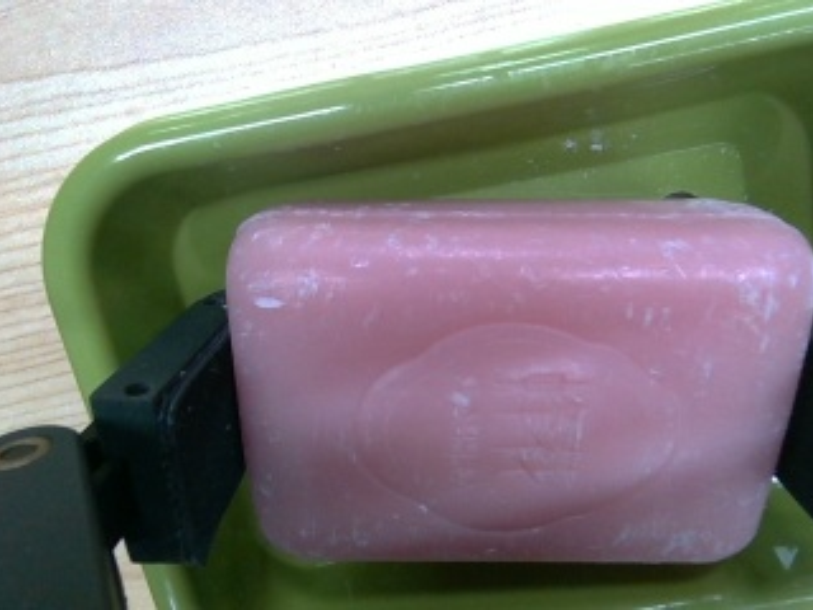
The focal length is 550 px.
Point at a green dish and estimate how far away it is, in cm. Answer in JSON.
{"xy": [788, 105], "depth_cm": 8.8}
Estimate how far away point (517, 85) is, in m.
0.071
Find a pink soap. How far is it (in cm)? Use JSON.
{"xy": [519, 362], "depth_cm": 6.9}
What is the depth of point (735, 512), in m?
0.078
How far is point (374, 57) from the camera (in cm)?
10.5
